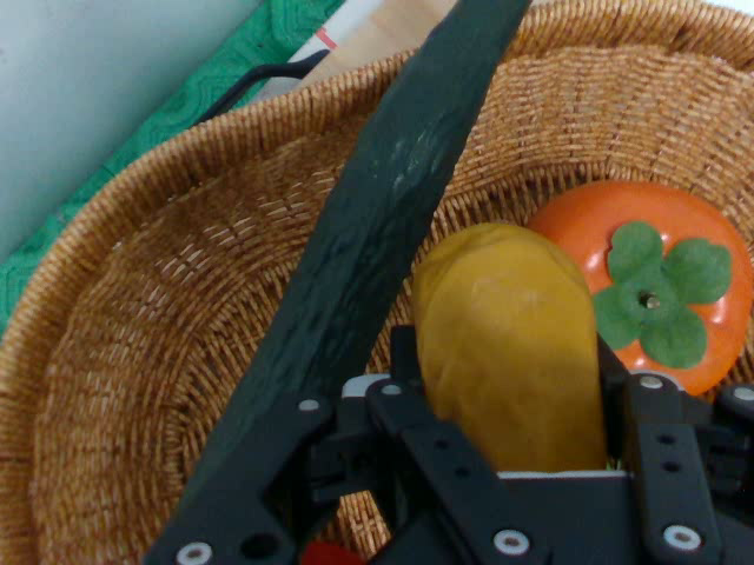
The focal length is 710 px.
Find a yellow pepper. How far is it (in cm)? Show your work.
Pixel: (503, 314)
Endpoints: (419, 356), (595, 341)
Size in pixels = sqrt((595 - 419)^2 + (356 - 341)^2) = 177 px
Real size ≈ 4.1 cm
Depth = focal length * real size / size in pixels = 710 * 4.1 / 177 = 16.4 cm
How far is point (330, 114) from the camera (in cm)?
29.1
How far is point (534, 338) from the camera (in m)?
0.158
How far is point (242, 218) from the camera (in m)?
0.309
